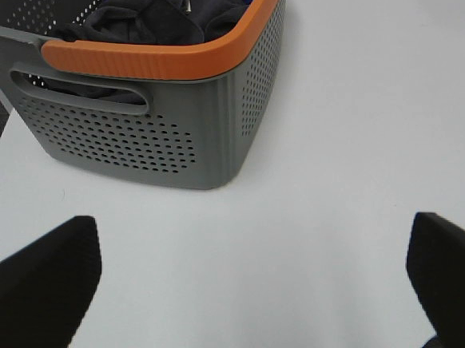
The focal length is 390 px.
How far forward along the gripper's axis does the grey basket at (x=160, y=61) sit relative to the gripper's fingertips? Tell me briefly. -> Roughly 0.170 metres.
you're the gripper. is the towel at (x=160, y=4) less than 0.16 metres from your fingertips? -> no
L/R offset to the grey basket at (x=160, y=61) from the tips? Tell me briefly. -> 0.061 metres to the left, roughly.
up or down, tool frame, gripper line to the grey basket at (x=160, y=61), how far
Tell me briefly. -> 0.026 metres up.
